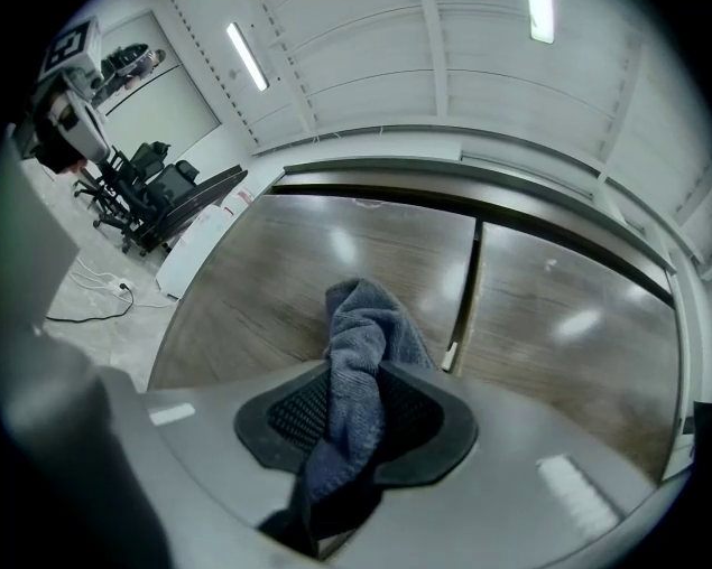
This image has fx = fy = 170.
**Question:** Camera-to-surface at (266, 372) range?
**Answer:** About 13.2 centimetres

**Question:** i need the depth for the surface at (270, 157)
**Answer:** About 228.2 centimetres

**Question:** What distance separates the surface at (472, 314) from the camera?
**Answer:** About 10.5 centimetres

**Question:** Which one is less deep in the scene, the surface at (398, 180) or the surface at (289, 427)?
**Answer:** The surface at (289, 427)

**Question:** Any idea how far the surface at (472, 314) is from the surface at (398, 180)?
**Answer:** About 17.6 centimetres

**Question:** At what distance from the camera does the surface at (246, 292) appear?
**Answer:** About 17.9 centimetres

**Question:** distance from camera to the surface at (353, 246)?
**Answer:** About 16.3 centimetres

